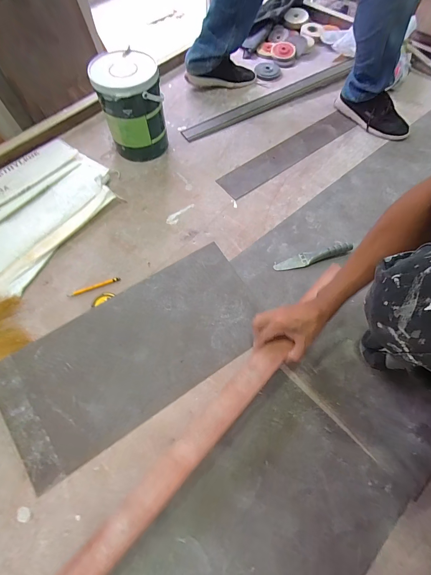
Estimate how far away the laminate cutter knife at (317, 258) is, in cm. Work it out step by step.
Edges: (272, 268), (353, 247)
Physical size across the view ≈ 21.1 cm
Apparent size = √((353 - 272)² + (268 - 247)²) = 84 px
Focal length ≈ 280 px
Depth = focal length × physical size / apparent size = 280 × 21.1 / 84 = 70.3 cm
